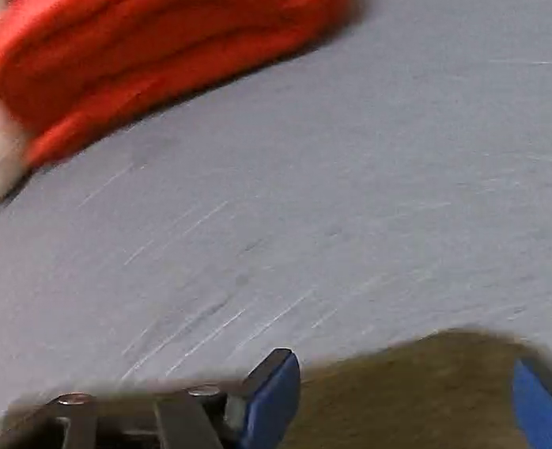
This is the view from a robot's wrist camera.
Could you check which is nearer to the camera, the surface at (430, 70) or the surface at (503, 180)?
the surface at (503, 180)

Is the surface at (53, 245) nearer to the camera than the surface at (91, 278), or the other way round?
the surface at (91, 278)

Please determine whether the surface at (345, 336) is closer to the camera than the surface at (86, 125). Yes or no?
yes

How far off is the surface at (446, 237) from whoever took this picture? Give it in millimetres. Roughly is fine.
roughly 377mm

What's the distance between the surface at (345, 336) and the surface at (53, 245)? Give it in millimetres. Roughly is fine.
roughly 475mm

